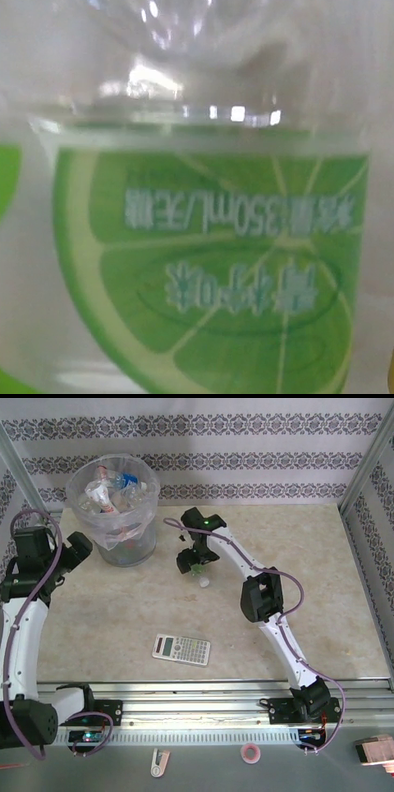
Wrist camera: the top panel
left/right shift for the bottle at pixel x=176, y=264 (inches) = left 0.2
